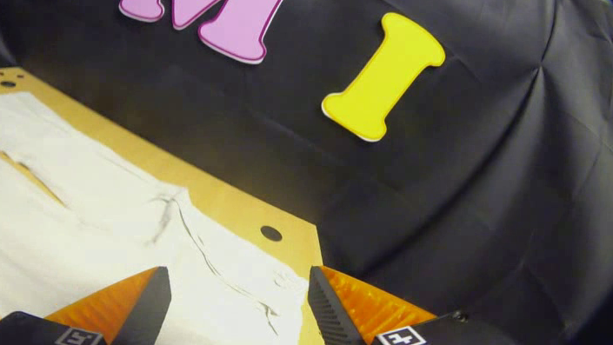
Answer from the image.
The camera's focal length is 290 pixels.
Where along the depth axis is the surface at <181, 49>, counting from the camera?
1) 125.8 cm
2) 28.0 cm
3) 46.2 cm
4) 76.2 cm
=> 3
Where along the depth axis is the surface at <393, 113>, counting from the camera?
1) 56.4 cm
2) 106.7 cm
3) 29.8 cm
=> 1
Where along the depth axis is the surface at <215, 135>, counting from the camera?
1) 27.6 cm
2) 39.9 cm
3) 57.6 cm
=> 3
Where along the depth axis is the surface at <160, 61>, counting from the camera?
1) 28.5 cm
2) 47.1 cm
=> 2
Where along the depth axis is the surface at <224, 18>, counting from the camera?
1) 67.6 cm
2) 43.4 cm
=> 2
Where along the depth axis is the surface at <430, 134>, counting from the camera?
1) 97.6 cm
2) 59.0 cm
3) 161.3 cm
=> 2
